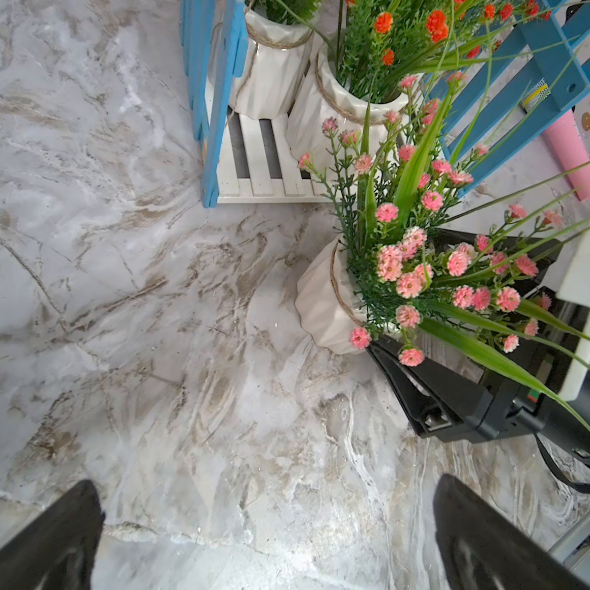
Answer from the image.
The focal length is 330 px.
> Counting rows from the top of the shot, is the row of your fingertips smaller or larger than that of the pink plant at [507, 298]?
larger
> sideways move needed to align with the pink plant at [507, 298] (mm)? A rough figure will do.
right by 123 millimetres
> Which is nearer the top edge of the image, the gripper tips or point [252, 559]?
the gripper tips
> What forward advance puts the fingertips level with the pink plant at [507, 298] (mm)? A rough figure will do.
about 92 millimetres
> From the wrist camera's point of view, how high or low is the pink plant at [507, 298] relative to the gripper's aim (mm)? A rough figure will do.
up by 14 millimetres
